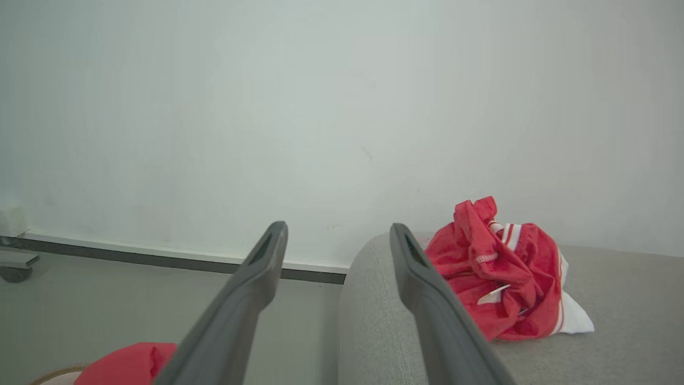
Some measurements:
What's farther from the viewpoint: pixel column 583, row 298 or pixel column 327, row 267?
Pixel column 327, row 267.
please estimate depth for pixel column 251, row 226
About 744 mm.
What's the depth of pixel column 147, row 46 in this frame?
About 556 mm.
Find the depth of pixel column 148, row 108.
About 610 mm.
